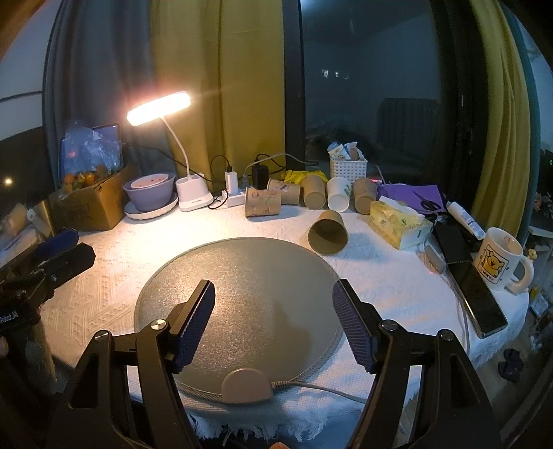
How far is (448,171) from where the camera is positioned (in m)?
0.772

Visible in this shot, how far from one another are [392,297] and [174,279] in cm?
34.6

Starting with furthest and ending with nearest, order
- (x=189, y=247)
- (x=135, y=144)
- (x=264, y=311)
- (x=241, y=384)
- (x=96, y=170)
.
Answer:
1. (x=135, y=144)
2. (x=96, y=170)
3. (x=189, y=247)
4. (x=264, y=311)
5. (x=241, y=384)

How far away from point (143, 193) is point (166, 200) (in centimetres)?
7.8

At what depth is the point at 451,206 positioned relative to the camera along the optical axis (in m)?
0.375

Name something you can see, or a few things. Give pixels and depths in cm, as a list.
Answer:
- plain brown cup [327,233]: 39.4 cm

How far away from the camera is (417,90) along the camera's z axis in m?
0.625

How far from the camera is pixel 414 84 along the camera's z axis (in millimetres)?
611

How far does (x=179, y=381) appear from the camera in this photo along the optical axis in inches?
6.76

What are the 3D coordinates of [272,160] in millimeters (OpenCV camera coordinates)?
(-1, -184, 573)

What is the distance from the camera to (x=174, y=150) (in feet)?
1.830

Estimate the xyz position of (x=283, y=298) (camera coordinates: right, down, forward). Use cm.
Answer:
(1.5, 10.0, 28.6)

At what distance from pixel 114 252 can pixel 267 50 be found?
628 mm

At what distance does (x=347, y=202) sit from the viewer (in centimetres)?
49.4

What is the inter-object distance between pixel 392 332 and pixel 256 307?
0.748 ft

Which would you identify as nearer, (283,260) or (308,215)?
(283,260)

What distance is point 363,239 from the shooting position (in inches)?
15.86

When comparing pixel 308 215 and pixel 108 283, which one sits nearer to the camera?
pixel 108 283
